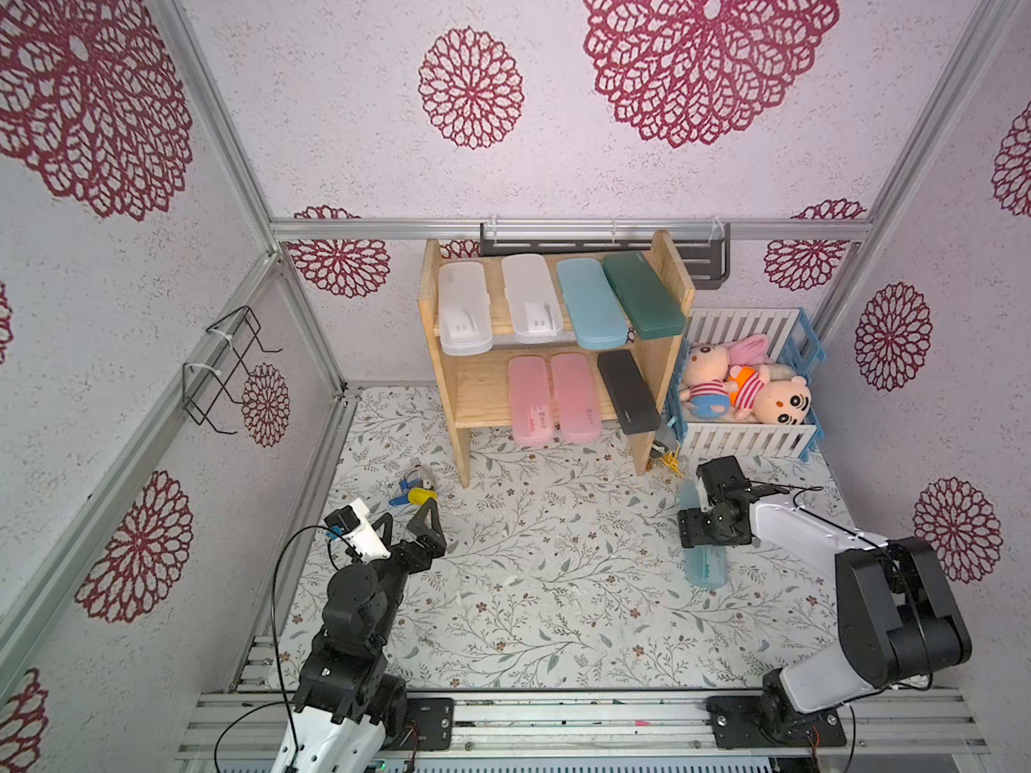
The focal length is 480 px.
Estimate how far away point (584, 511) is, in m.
1.006
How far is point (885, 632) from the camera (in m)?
0.451
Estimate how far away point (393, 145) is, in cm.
84.8
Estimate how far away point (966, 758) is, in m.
0.730
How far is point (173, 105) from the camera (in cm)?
72.7
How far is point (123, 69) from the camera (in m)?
0.640
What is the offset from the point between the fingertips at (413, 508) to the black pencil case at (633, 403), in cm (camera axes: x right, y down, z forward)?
37.1, -17.2, 13.6
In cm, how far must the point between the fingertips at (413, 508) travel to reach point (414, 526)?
10.2
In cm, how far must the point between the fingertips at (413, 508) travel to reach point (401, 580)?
12.8
